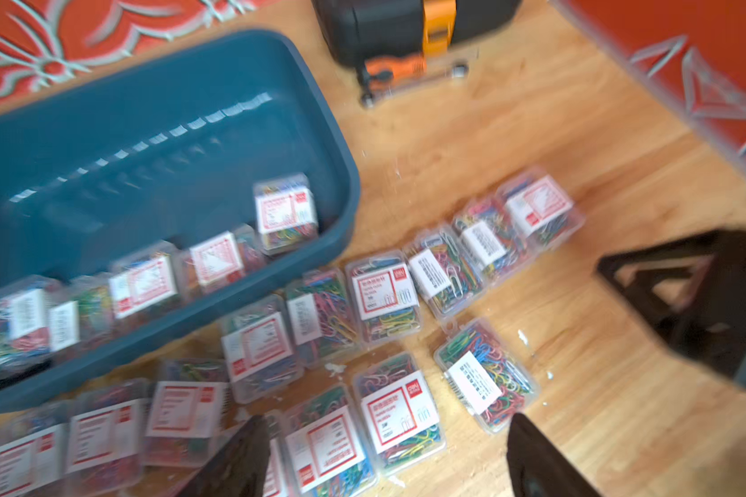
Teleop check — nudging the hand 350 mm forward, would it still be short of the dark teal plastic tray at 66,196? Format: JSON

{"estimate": false}

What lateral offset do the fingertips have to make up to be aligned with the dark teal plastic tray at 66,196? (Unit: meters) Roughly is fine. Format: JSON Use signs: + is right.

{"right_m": -0.34}

